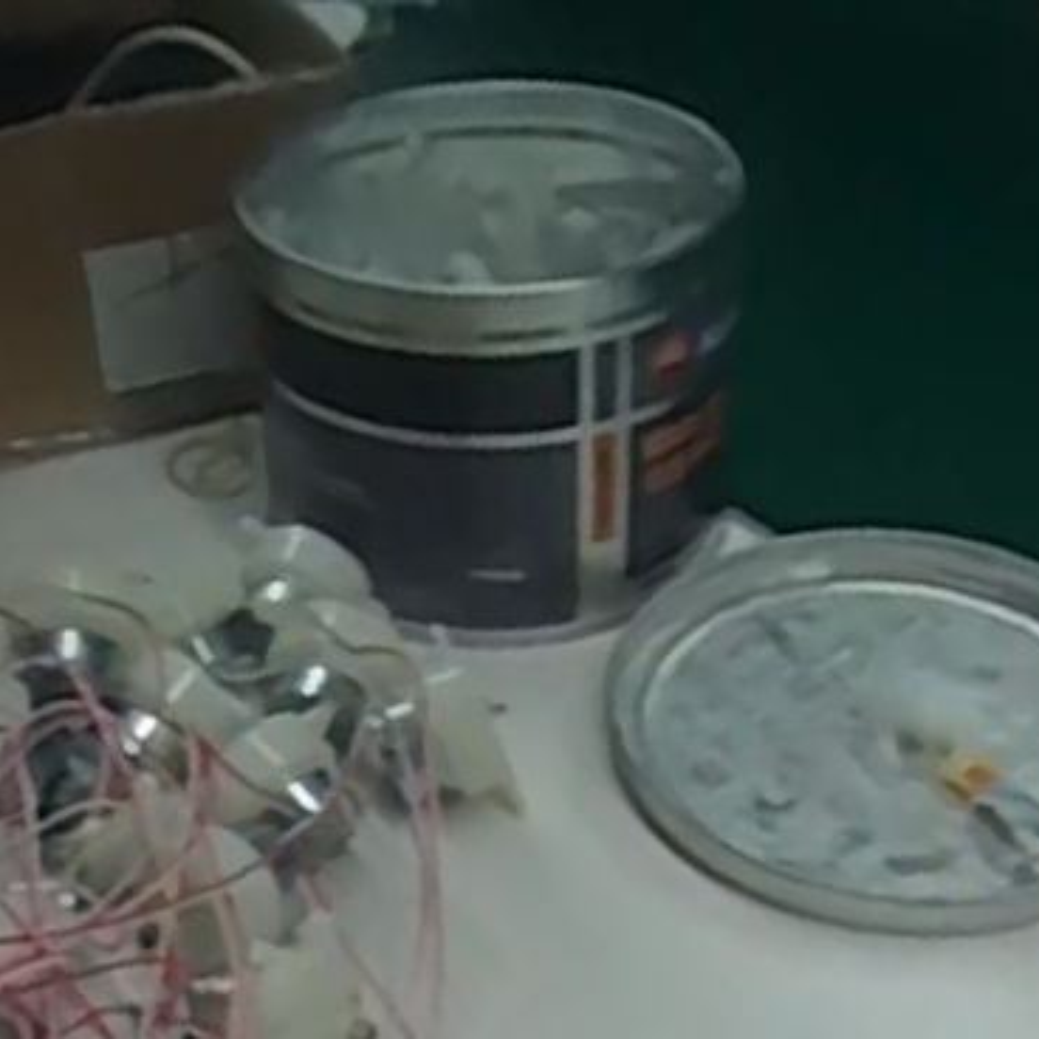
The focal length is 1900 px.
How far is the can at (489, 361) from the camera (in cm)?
51.4
